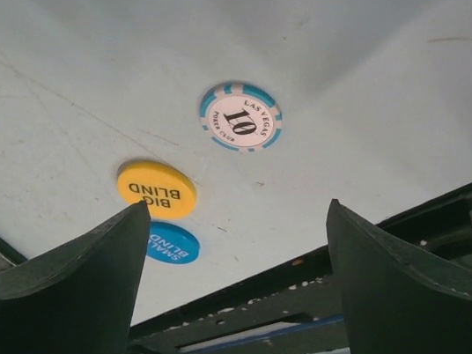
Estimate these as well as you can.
Query: Estimate how far from the lens the yellow Big Blind disc is.
A. 231 mm B. 451 mm
Result: A
Query: Left or right: where is the yellow Big Blind disc relative to the jaws?
A. left B. right
Result: A
